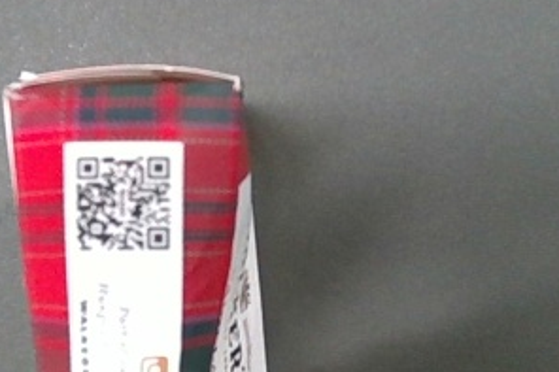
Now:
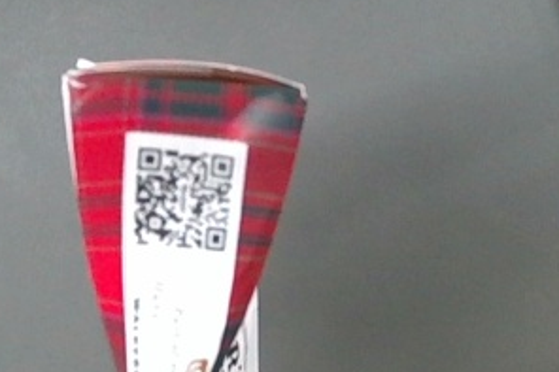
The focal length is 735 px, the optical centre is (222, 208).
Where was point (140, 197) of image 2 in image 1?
moved
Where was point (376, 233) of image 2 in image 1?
out of view
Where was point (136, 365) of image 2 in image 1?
moved
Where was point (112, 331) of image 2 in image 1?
moved
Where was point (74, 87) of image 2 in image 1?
moved
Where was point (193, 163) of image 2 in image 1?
moved
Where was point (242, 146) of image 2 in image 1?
moved
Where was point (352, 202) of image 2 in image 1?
out of view
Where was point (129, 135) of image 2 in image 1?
moved
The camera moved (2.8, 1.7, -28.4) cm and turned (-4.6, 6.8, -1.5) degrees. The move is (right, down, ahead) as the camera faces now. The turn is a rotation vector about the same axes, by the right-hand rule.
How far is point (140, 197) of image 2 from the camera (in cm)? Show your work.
In image 1: it moved, so can't triangulate
Estimated depth ≈ 11.8 cm
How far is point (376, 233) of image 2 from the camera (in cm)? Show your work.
In image 1: out of view, so can't triangulate
Estimated depth ≈ 52.5 cm
